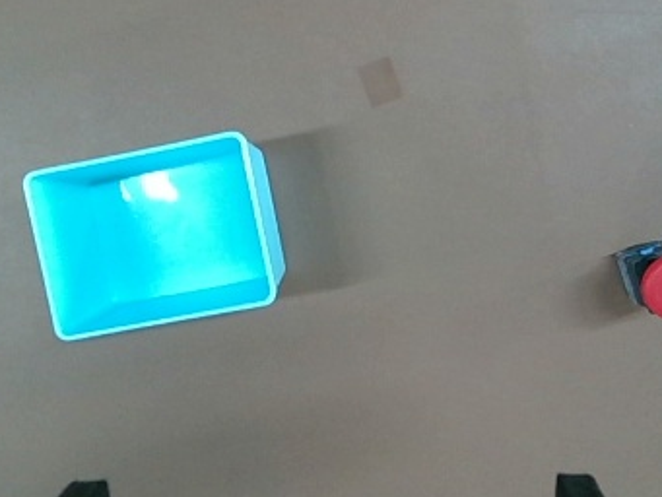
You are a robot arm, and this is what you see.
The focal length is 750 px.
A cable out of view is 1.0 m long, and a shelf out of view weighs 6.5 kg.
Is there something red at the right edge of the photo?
Yes, part of a round red object is visible at the right edge.

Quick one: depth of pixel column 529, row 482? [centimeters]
53.0 cm

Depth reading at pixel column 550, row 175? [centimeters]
50.1 cm

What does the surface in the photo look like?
It is a plain, flat, brownish-grey surface.

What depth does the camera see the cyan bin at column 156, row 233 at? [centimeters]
54.1 cm

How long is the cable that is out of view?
1.0 m

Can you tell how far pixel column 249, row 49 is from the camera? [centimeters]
51.7 cm

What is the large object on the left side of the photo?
An empty cyan plastic bin

